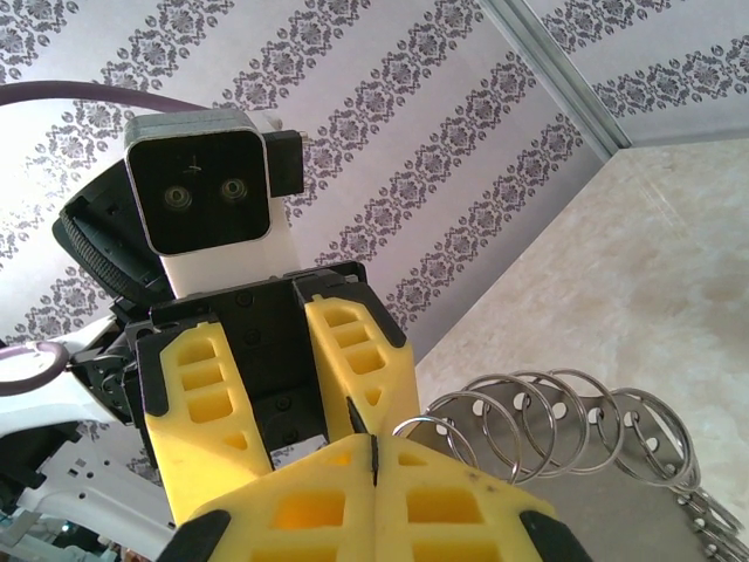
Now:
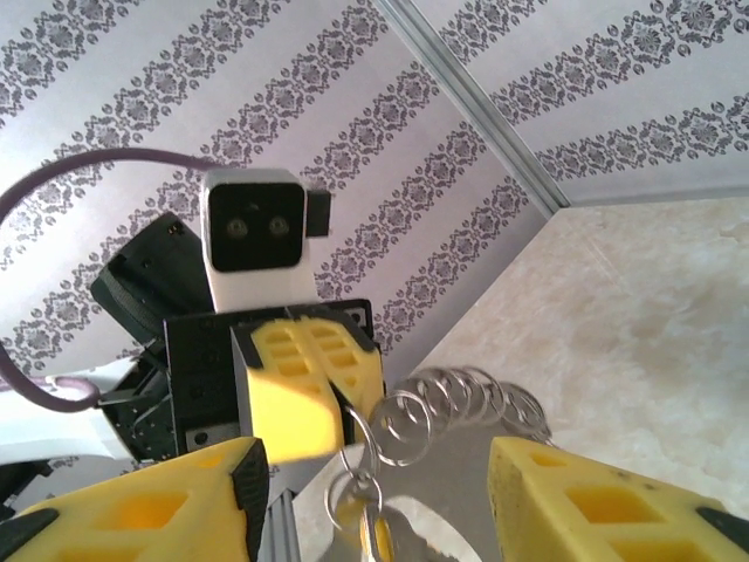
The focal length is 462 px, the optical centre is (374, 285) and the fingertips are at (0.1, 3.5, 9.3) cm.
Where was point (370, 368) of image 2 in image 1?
[400, 372]
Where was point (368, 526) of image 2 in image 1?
out of view
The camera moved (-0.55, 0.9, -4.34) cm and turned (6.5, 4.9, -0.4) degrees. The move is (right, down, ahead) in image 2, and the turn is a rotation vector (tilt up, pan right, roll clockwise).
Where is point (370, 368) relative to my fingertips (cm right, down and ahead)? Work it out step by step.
In image 1: (400, 372)
Lens distortion: small
Without the rotation = (400, 372) rotated by (-6.5, -4.9, 0.4) degrees = (360, 428)
Shift in y = 428 - 368 = 60 px
Pixels from centre = 428 - 285 = 143 px
Depth = (focal length · move down - pixels from centre · move ahead) / shift = (462 · 0.9 - 143 · (-4.34)) / 60 = (415.8 - (-620.62)) / 60 = 1036.42 / 60 = 17.3 cm
Right of the camera = (x - centre x) · depth / focal length = (370 - 374) · 17.3 / 462 = -0.1 cm
Down from the camera = (y - centre y) · depth / focal length = (368 - 285) · 17.3 / 462 = 3.1 cm
Offset = (right, down, depth) - fingertips = (-0.1, 3.1, 17.3) - (0.1, 3.5, 9.3) = (-0.2, -0.4, 8.0) cm
Would closing now pinch that exact spot? no
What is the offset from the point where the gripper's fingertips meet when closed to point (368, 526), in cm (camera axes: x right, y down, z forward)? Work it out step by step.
In image 1: out of view, so can't triangulate
Estimated depth ≈ 14.3 cm
Right of the camera = (x - centre x) · depth / focal length = (368 - 374) · 14.3 / 462 = -0.2 cm
Down from the camera = (y - centre y) · depth / focal length = (526 - 285) · 14.3 / 462 = 7.5 cm
Offset = (right, down, depth) - fingertips = (-0.2, 7.5, 14.3) - (0.1, 3.5, 9.3) = (-0.3, 4.0, 5.0) cm
Would closing now pinch that exact spot? no
